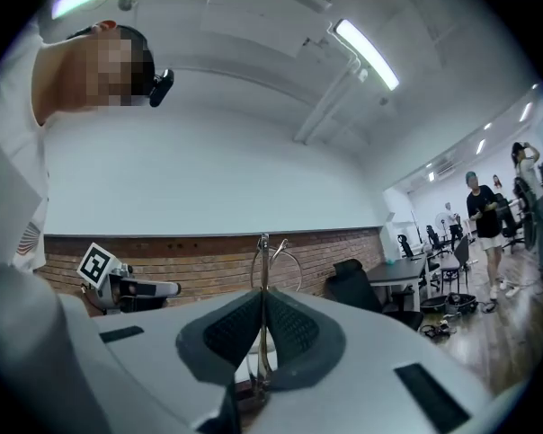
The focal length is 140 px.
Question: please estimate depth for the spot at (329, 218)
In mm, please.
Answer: 1551 millimeters.

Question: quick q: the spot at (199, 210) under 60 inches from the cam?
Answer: Yes.

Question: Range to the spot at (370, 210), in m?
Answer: 2.230 meters.

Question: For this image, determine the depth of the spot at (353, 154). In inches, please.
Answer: 109.3 inches.

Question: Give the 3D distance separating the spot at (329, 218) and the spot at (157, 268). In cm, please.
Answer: 173.5 centimeters.

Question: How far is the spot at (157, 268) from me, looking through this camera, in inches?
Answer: 29.9 inches.

